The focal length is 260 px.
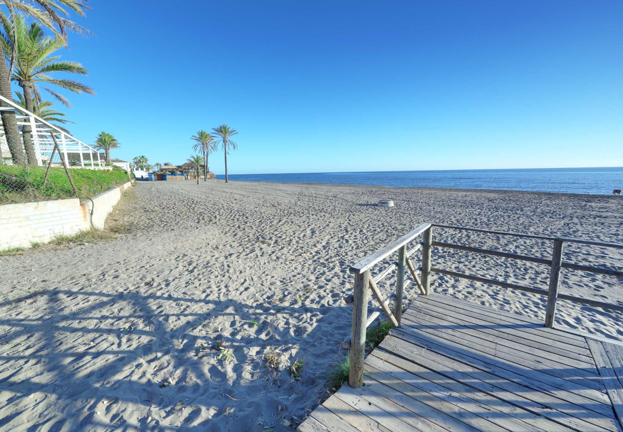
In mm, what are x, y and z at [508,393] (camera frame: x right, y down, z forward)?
(1722, 1550, 2248)

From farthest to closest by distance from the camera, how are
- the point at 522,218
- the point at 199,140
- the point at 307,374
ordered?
the point at 199,140, the point at 522,218, the point at 307,374

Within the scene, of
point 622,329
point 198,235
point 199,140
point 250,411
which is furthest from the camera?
point 199,140

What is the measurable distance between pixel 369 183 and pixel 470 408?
57826 millimetres

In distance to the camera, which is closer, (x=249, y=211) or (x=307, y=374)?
(x=307, y=374)

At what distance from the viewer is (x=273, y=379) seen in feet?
9.11

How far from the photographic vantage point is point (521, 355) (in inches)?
106

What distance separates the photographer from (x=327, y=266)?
6035mm

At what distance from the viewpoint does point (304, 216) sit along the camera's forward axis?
12.1 metres

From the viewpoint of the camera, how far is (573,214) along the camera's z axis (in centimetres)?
1291

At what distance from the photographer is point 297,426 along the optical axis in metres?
2.08

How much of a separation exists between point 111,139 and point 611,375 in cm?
5247

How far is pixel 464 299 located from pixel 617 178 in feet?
311

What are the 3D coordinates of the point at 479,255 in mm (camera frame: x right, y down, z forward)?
(4538, 1055, 6938)

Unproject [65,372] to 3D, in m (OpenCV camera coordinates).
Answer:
(-2.68, 1.71, 2.80)

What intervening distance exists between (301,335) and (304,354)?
16.5 inches

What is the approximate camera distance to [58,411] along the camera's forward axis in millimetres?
2359

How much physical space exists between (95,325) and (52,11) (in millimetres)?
12834

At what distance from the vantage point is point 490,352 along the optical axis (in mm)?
2752

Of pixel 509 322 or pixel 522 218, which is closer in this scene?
pixel 509 322

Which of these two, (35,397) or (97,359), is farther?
(97,359)

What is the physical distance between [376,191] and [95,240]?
23533 millimetres

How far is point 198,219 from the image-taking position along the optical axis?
11.0m
